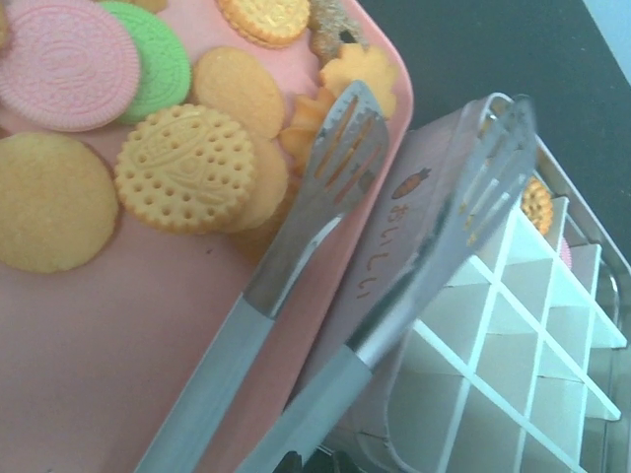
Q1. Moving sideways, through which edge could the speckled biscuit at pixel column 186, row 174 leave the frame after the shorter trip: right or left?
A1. Left

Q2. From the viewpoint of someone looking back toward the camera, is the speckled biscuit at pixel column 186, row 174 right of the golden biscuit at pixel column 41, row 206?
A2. No

